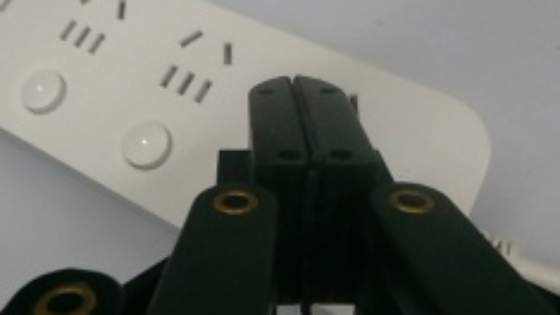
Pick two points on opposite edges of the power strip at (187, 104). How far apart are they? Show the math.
Actual span ~ 6.7 cm
Opposite edges: (147, 209), (223, 11)
Span in the image = sqrt((223 - 147)**2 + (209 - 11)**2) = 212 px
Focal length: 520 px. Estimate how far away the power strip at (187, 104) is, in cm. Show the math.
Distance = focal length * actual span / span in the image = 520 * 6.7 / 212 = 16.4 cm
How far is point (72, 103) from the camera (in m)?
0.16
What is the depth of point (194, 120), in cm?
15.2
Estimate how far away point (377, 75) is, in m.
0.15
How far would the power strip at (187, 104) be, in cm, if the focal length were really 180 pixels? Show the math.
Distance = focal length * actual span / span in the image = 180 * 6.7 / 212 = 5.7 cm
